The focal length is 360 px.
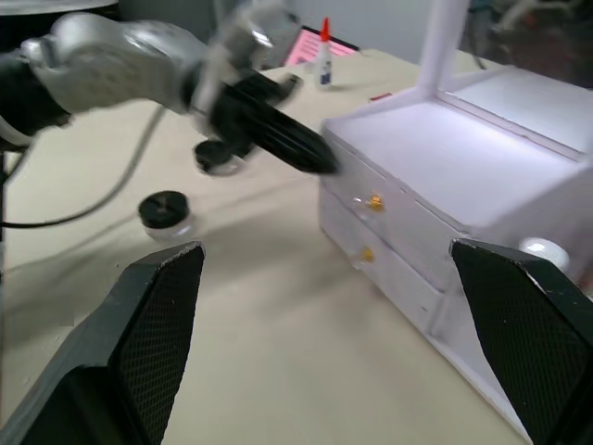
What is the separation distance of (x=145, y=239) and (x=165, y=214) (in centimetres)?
3.5

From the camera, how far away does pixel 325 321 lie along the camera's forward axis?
12.04 inches

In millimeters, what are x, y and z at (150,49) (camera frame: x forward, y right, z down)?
(278, -111, -126)

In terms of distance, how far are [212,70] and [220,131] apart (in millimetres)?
45

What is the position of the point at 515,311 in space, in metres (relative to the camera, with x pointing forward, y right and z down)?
(0.075, 0.045, 0.020)

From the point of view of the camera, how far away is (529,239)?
0.710 ft

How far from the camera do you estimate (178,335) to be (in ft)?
0.259

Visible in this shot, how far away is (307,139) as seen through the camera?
282 millimetres

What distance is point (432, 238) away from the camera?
0.785 feet

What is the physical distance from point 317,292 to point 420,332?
9.2cm

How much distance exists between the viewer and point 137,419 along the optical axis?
0.202ft

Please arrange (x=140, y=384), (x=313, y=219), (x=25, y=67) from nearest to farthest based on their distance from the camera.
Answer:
(x=140, y=384), (x=25, y=67), (x=313, y=219)

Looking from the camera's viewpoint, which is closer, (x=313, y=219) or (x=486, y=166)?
(x=486, y=166)

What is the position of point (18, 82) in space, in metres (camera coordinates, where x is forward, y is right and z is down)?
(0.265, -0.202, -0.096)

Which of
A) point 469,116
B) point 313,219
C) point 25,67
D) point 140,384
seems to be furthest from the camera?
point 313,219

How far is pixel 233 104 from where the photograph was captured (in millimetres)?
274

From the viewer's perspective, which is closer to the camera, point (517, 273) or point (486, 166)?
point (517, 273)

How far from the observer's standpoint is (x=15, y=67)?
264mm

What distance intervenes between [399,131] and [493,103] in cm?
10.9

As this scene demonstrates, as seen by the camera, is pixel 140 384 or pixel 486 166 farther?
pixel 486 166

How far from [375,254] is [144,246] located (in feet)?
0.767

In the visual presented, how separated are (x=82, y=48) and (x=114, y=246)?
193 millimetres

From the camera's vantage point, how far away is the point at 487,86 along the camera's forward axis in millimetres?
378
